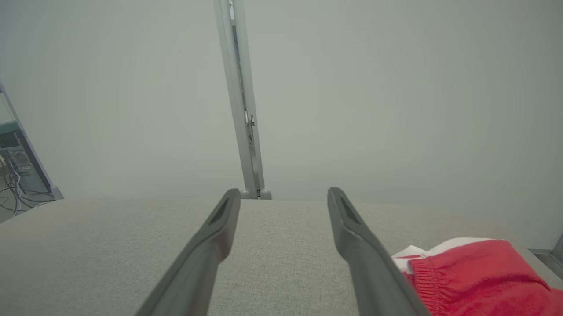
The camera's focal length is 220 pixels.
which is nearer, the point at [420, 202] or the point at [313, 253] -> the point at [313, 253]
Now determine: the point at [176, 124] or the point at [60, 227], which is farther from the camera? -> the point at [176, 124]
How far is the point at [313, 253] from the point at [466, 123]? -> 0.567 m
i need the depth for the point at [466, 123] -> 0.555 m
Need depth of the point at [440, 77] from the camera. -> 0.529 m
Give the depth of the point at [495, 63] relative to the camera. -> 0.488 m
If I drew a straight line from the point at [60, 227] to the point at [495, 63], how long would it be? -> 1.027 m
